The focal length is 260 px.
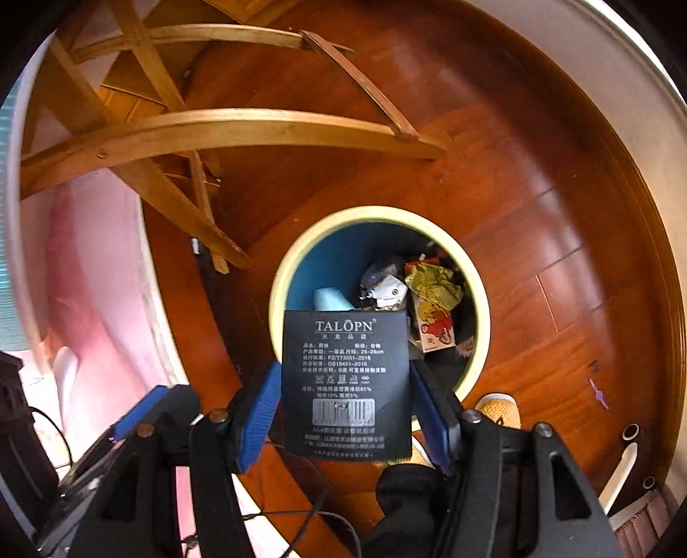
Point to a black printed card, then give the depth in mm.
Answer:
[346,382], 104 mm

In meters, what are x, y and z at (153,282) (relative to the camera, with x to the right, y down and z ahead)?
(-0.341, -0.024, 0.382)

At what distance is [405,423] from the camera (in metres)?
0.097

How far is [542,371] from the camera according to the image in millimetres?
373

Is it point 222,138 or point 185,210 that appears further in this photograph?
point 185,210

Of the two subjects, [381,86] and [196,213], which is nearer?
[196,213]

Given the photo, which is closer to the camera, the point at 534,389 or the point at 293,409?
the point at 293,409

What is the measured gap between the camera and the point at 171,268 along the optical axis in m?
0.437

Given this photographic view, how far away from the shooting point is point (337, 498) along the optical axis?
0.581 meters

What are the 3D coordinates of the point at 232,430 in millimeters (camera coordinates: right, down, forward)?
(-33, 41, 67)

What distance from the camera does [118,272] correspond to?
0.323m

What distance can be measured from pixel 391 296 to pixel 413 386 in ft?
0.822

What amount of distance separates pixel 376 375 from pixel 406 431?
27 millimetres

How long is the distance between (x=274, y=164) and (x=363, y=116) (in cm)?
24.3

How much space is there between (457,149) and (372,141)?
0.699 ft

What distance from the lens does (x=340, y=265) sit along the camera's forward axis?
14.20 inches

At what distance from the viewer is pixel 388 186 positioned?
0.470 metres

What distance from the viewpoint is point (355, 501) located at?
0.558 m
